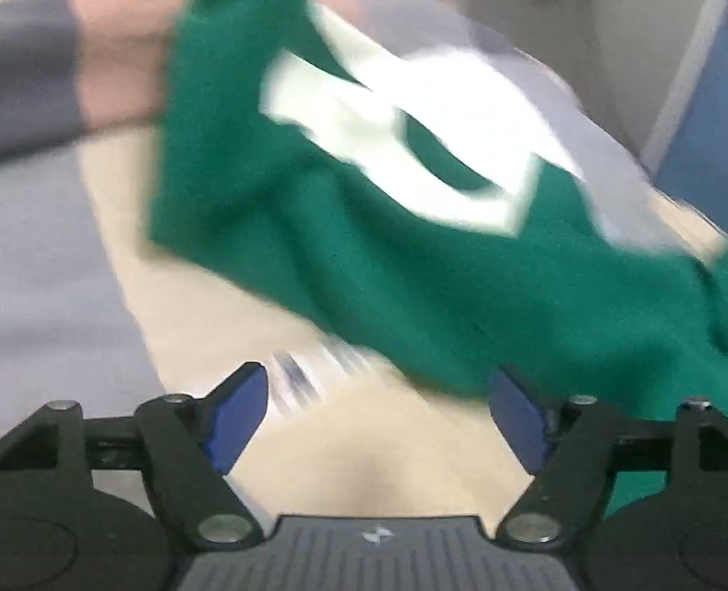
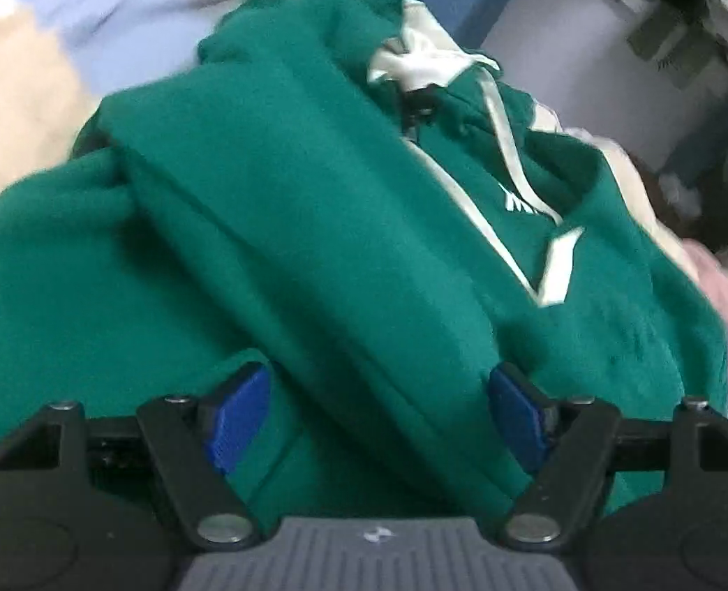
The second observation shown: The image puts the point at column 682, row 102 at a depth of 80.1 inches.
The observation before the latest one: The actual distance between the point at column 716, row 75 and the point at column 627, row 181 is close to 36.3 inches.
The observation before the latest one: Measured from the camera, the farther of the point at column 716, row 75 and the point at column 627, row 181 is the point at column 716, row 75.
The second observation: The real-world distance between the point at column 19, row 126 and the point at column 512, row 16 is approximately 87.6 inches.
